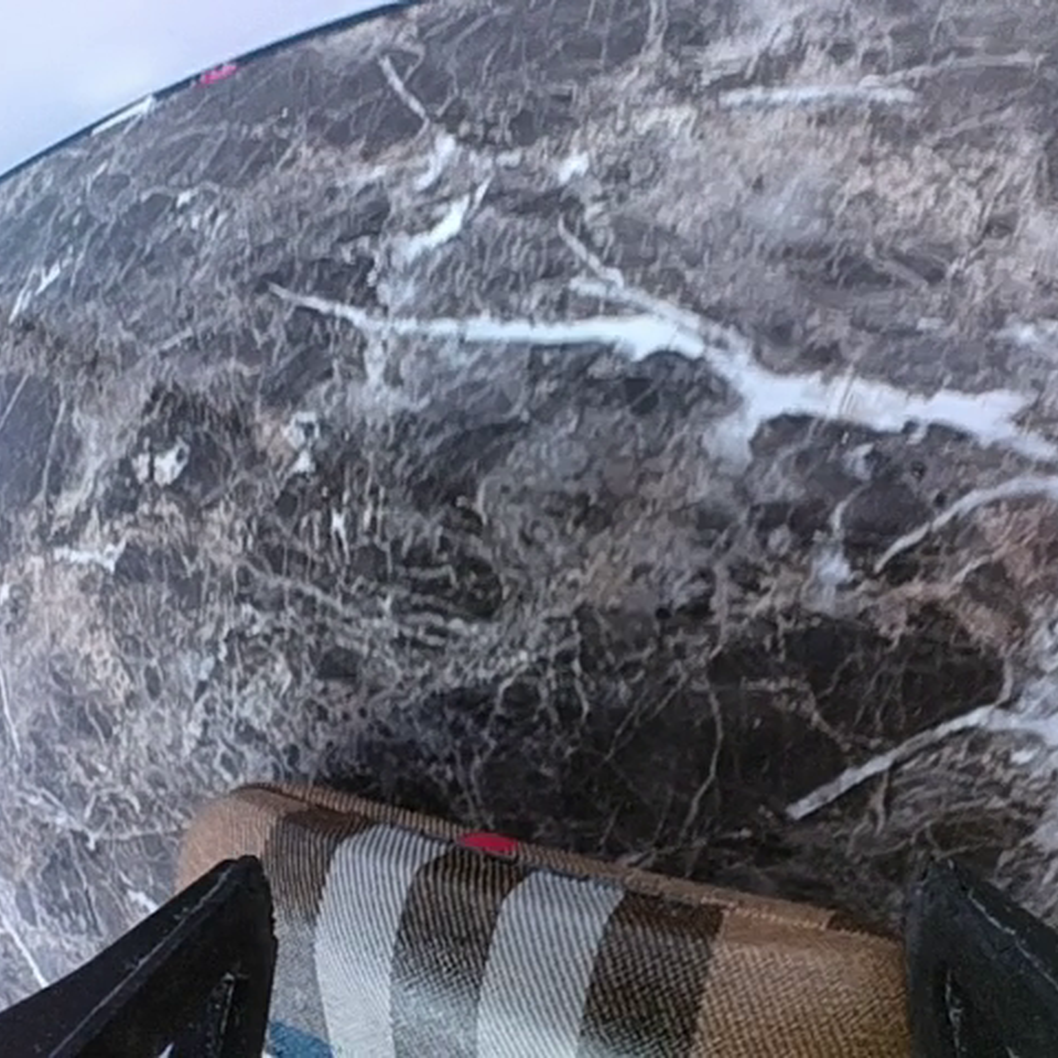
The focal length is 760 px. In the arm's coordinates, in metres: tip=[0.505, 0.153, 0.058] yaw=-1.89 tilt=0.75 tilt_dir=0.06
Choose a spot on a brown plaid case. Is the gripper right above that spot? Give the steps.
Brown plaid case: pixel (437, 937)
Spot straight below the gripper: (625, 887)
Offset right in the image ≈ -0.028 m
Offset up in the image ≈ -0.009 m
Image right, in the arm's axes = (cos(yaw), sin(yaw)) = (cos(-1.89), sin(-1.89)) = (-0.314, -0.949)
Image up, in the arm's axes = (-sin(yaw), cos(yaw)) = (0.949, -0.314)
Move = offset right * image right + offset up * image up = -0.028 * (-0.314, -0.949) + (-0.009) * (0.949, -0.314) = (0.000, 0.029) m
New position = tip + move = (0.505, 0.153) + (0.000, 0.029) = (0.505, 0.182) m
Length of the move = sqrt(0.000^2 + 0.029^2) = 0.029 m
Lined up (within 0.02 m)? 0.029 >= 0.02, so no
